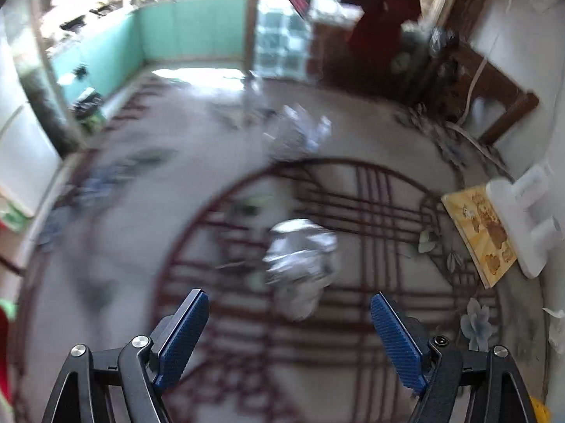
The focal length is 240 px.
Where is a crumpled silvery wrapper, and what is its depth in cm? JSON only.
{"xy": [301, 258], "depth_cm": 17.9}
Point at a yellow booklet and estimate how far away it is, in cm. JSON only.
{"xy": [480, 235], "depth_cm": 26.8}
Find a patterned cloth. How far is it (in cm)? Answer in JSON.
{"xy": [223, 188], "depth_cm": 25.4}
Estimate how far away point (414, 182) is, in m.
0.302
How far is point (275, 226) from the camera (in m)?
0.240
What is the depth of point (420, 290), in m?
0.225
